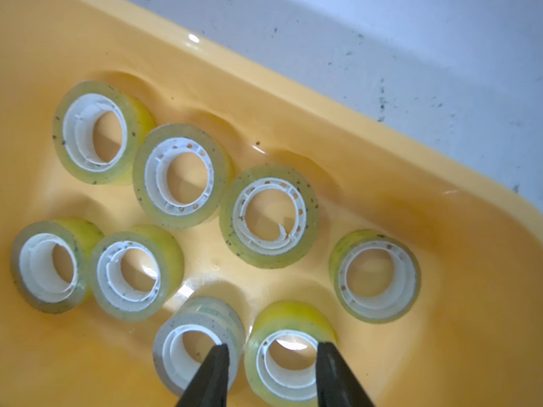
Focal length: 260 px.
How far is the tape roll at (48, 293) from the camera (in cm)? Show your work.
Real span ≈ 4.9 cm
Edge pixels: (42, 311), (62, 219)
Span in pixels = √((62 - 42)² + (311 - 219)²) = 94 px
Depth = focal length × real span / span in pixels = 260 × 4.9 / 94 = 13.6 cm
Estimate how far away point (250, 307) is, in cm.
14.8
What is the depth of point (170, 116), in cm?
14.2
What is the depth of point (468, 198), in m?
0.075
